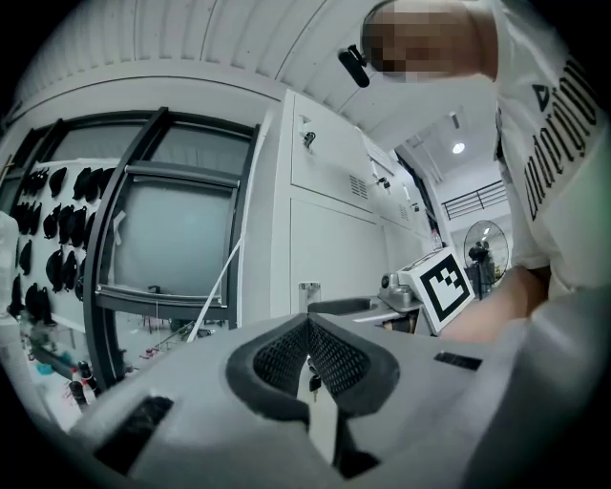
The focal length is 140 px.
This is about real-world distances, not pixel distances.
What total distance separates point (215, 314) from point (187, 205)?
70.9cm

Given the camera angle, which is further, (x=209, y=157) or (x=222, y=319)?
(x=209, y=157)

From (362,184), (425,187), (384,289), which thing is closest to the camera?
(384,289)

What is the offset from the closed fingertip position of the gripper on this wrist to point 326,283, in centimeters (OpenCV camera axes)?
(2.6, 1.7, 13.5)

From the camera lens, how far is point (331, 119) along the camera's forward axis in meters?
0.42

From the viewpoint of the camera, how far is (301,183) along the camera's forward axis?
0.27 meters

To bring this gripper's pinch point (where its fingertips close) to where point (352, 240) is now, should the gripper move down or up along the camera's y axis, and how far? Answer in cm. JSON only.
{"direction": "up", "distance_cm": 6.0}

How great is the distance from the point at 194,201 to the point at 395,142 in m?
2.04

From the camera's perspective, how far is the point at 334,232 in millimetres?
283

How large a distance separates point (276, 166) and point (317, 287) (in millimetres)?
236

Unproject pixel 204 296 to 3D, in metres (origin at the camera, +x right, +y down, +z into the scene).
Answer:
(-0.587, 0.309, 0.703)

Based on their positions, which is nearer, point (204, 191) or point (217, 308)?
point (217, 308)

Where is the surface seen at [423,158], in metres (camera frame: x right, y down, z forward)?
(4.150, -3.026, 3.808)

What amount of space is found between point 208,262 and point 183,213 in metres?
0.37

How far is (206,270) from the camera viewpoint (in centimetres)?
75.9

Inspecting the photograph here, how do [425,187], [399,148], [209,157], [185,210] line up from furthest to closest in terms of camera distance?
[425,187]
[399,148]
[209,157]
[185,210]

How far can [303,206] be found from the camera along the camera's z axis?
0.850ft

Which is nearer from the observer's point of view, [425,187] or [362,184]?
[362,184]

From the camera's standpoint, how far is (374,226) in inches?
14.40

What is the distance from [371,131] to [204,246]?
6.898 ft

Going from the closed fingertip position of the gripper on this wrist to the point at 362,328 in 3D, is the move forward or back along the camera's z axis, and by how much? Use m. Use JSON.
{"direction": "back", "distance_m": 0.031}

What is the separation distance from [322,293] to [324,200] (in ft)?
0.61

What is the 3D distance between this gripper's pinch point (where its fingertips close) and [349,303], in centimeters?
9.7

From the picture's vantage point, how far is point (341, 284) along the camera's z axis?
261 millimetres

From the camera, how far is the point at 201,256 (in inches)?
30.11

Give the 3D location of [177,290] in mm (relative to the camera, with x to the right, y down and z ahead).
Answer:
(-741, 274, 638)

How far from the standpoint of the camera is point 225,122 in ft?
3.27
